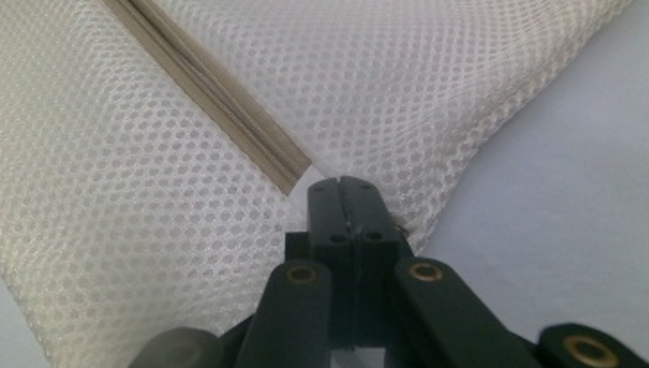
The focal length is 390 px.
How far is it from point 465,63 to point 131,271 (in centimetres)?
10.8

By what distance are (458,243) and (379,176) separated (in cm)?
2.6

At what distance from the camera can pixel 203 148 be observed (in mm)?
103

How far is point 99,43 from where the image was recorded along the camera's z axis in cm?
13.5

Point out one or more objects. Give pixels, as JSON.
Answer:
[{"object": "mesh", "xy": [391, 196]}]

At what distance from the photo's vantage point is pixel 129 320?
8.3 centimetres

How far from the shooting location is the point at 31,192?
98 mm

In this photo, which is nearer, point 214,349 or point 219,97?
point 214,349

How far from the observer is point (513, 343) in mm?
53

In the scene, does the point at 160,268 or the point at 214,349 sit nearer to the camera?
the point at 214,349

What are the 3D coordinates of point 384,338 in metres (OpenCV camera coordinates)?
(0.012, 0.030, 0.076)

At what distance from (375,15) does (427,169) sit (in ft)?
0.239

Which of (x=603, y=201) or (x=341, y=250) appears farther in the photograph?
(x=603, y=201)

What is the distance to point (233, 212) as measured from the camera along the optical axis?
3.69 inches

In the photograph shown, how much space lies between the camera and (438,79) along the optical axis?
116mm

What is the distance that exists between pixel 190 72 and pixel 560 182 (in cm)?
12.3

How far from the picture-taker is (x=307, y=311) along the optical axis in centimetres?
6.0

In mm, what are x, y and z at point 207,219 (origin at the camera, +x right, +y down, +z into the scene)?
(-28, 9, 93)
